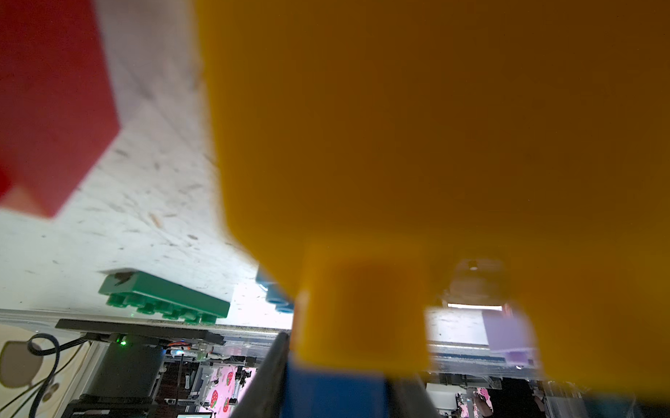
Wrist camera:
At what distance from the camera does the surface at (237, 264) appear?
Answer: Its depth is about 106 millimetres.
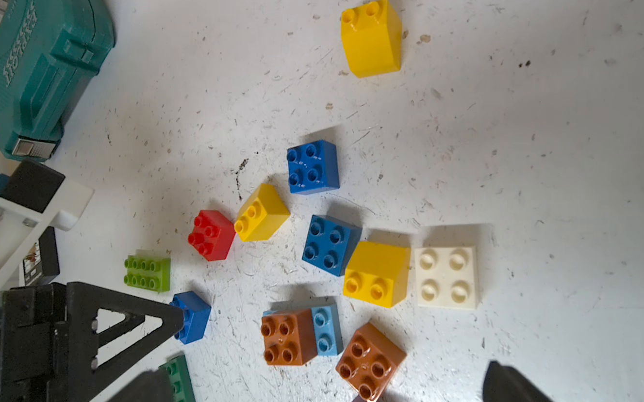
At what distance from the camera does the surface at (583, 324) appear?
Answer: Its depth is about 167 millimetres.
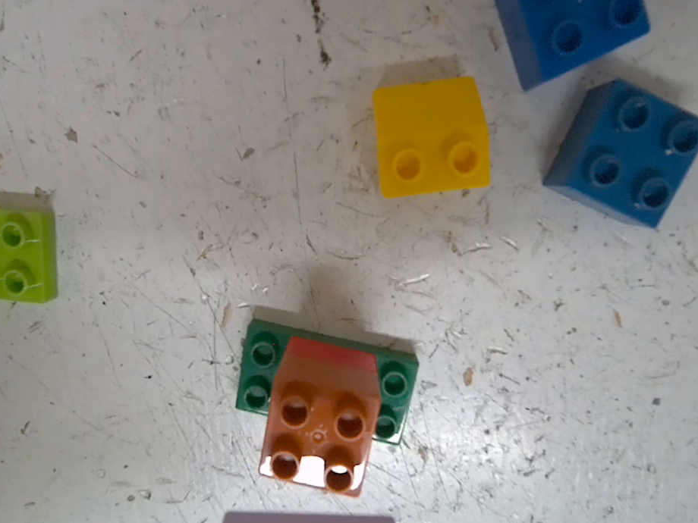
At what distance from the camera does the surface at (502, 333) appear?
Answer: Its depth is about 196 millimetres.
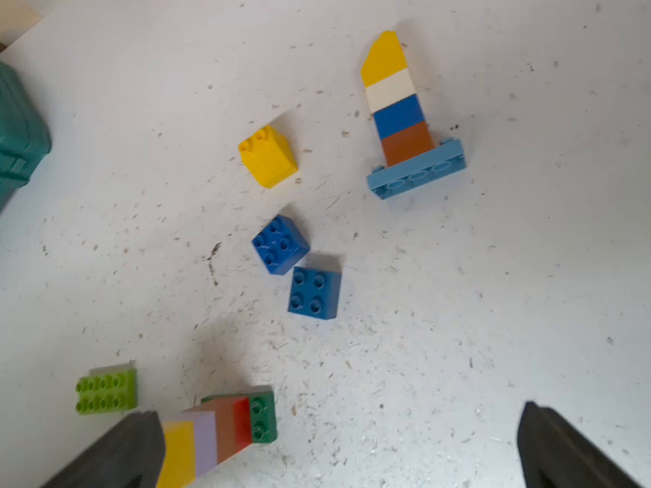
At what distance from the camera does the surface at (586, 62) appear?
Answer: Its depth is about 236 millimetres.
